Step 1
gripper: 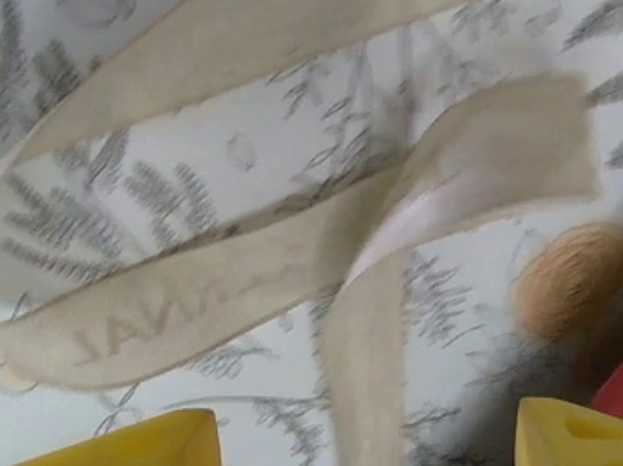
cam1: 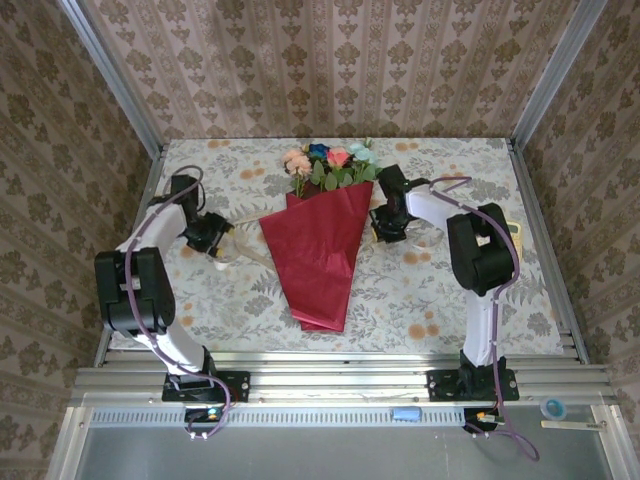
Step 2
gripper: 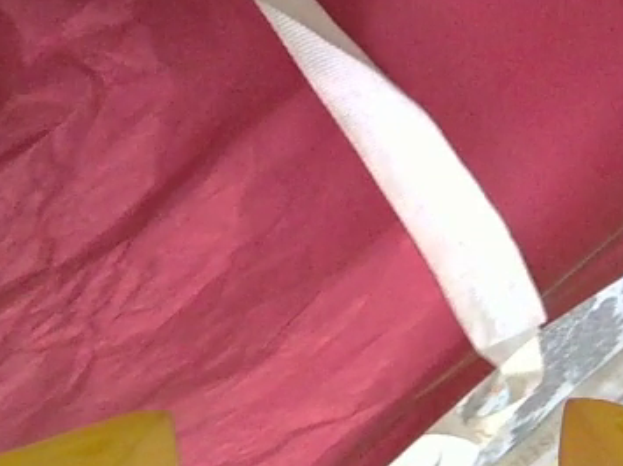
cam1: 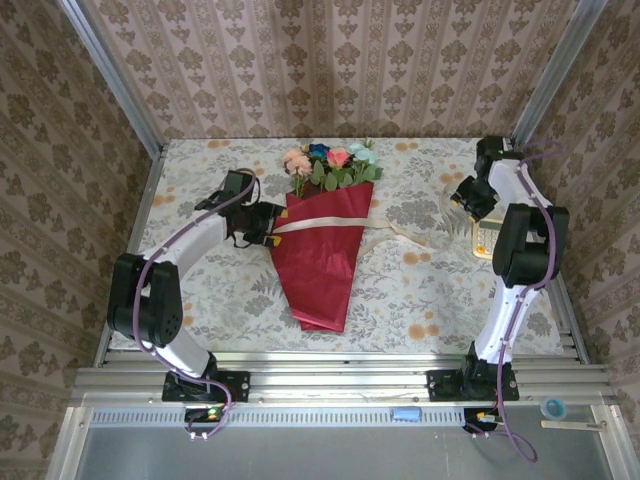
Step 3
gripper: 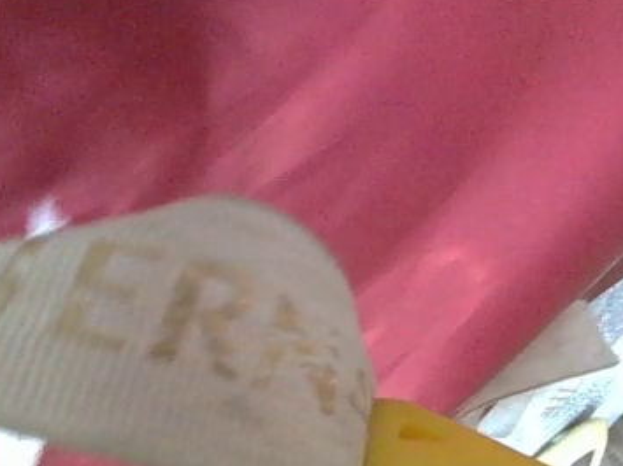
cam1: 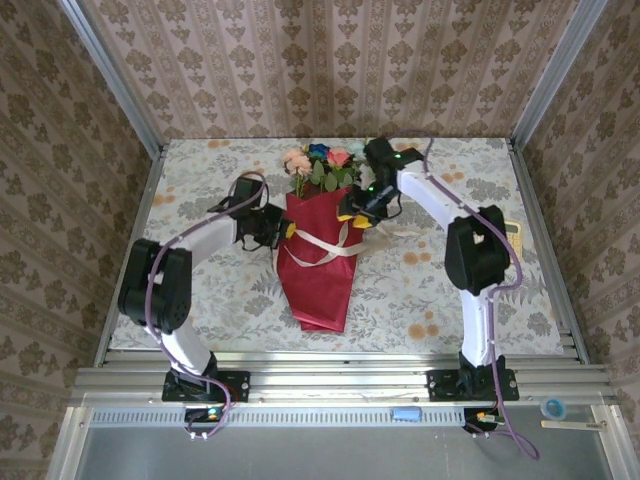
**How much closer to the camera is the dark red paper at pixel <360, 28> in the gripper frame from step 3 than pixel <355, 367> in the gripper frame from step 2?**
10.8 cm

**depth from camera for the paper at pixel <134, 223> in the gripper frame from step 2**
approx. 15.3 cm

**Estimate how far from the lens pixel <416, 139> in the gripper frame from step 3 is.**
approx. 13.4 cm

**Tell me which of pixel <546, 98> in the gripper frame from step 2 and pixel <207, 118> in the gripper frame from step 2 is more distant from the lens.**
pixel <546, 98> in the gripper frame from step 2

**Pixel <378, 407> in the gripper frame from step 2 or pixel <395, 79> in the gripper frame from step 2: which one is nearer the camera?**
pixel <395, 79> in the gripper frame from step 2

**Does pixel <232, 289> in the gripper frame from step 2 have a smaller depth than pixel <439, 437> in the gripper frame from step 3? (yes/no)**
no

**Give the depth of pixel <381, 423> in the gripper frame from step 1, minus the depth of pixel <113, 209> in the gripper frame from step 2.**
4.6 cm

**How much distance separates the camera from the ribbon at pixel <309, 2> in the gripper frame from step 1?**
approx. 12.5 cm

